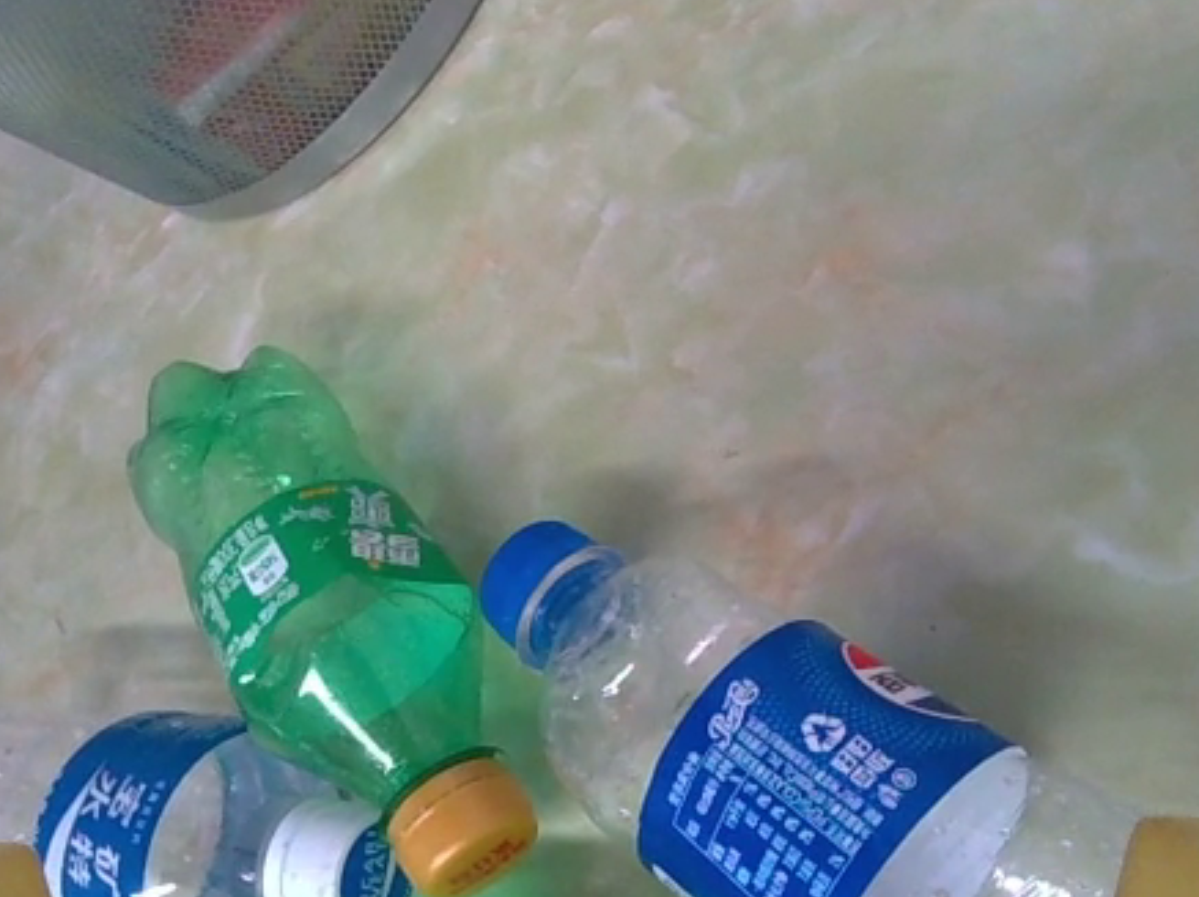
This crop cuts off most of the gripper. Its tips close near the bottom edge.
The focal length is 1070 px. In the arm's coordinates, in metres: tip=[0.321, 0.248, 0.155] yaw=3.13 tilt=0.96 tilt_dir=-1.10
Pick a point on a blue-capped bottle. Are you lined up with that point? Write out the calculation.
Blue-capped bottle: pixel (829, 810)
Spot straight below the gripper: (892, 880)
Gap right in the picture ≈ -0.008 m
Gap up in the picture ≈ 0.011 m
Picture right, in the arm's axes = (cos(yaw), sin(yaw)) = (cos(3.13), sin(3.13)) = (-1.000, 0.012)
Picture up, in the arm's axes = (-sin(yaw), cos(yaw)) = (-0.012, -1.000)
Move = gap right × picture right + gap up × picture up = -0.008 × (-1.000, 0.012) + 0.011 × (-0.012, -1.000) = (0.008, -0.011) m
New position = tip + move = (0.321, 0.248) + (0.008, -0.011) = (0.329, 0.237) m
Distance to move = √(0.008² + (-0.011)²) = 0.014 m
Lined up (within 0.02 m)? 0.014 < 0.02, so yes
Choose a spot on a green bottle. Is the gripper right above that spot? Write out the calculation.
Green bottle: pixel (322, 615)
Spot straight below the gripper: (892, 880)
Gap right in the picture ≈ -0.118 m
Gap up in the picture ≈ 0.058 m
Picture right, in the arm's axes = (cos(yaw), sin(yaw)) = (cos(3.13), sin(3.13)) = (-1.000, 0.012)
Picture up, in the arm's axes = (-sin(yaw), cos(yaw)) = (-0.012, -1.000)
Move = gap right × picture right + gap up × picture up = -0.118 × (-1.000, 0.012) + 0.058 × (-0.012, -1.000) = (0.117, -0.059) m
New position = tip + move = (0.321, 0.248) + (0.117, -0.059) = (0.438, 0.189) m
Distance to move = √(0.117² + (-0.059)²) = 0.131 m
Lined up (within 0.02 m)? 0.131 ≥ 0.02, so no
